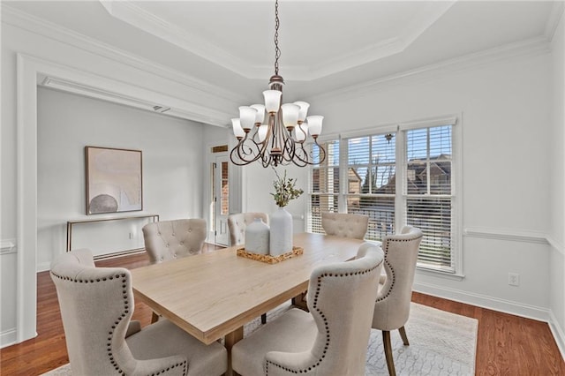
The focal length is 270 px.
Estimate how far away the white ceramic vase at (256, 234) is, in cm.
210.5
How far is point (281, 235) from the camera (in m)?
2.08
